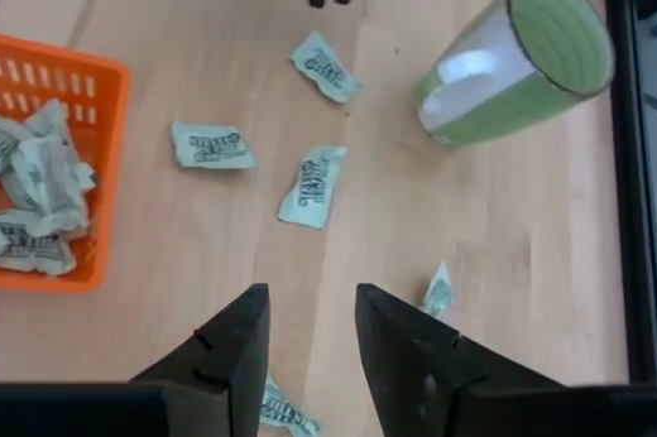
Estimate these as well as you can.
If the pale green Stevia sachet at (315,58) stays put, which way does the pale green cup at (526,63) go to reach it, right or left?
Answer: Left
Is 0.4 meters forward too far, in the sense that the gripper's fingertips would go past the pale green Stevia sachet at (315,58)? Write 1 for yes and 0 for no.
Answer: 1
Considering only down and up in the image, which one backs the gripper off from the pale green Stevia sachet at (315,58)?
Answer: Down
